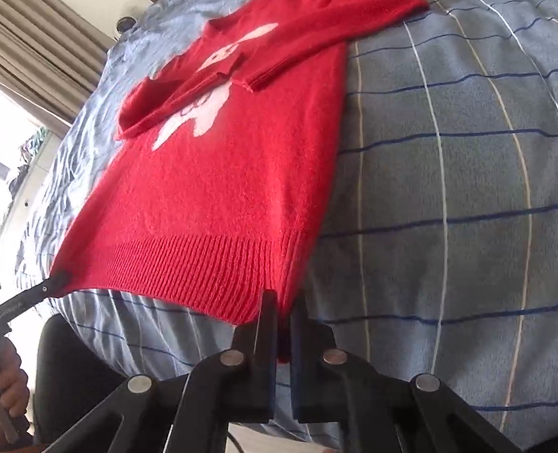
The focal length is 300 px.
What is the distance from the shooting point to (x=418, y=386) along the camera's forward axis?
0.063 meters

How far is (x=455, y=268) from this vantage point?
0.429 ft

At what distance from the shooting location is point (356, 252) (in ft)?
0.531

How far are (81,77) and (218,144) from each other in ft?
8.004

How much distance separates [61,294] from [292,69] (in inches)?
13.35

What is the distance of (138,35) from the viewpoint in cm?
100.7

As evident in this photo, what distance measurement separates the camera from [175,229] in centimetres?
22.3

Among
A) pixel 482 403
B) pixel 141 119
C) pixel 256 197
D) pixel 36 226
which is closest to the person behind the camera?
pixel 482 403

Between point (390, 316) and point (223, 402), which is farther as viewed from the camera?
point (390, 316)

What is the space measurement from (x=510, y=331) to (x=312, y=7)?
0.383 meters

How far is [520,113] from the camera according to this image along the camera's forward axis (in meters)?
0.127

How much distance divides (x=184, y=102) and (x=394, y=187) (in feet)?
0.935

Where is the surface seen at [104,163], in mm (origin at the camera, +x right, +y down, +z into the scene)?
(-309, -110, 452)

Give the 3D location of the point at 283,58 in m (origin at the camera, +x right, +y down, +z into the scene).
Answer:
(0.004, -0.158, 0.248)

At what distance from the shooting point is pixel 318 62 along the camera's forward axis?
8.93 inches

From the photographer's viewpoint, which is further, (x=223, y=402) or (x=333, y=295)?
(x=333, y=295)

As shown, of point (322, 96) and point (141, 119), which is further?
point (141, 119)

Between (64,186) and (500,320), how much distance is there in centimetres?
85.7

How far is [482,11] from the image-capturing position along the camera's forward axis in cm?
16.6

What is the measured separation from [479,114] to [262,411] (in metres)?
0.187

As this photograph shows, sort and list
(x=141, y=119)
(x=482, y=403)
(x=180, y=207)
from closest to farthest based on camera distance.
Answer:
1. (x=482, y=403)
2. (x=180, y=207)
3. (x=141, y=119)

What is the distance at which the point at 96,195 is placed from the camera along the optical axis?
0.328 m

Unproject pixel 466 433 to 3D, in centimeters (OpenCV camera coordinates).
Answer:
(4.4, 4.9, 4.6)
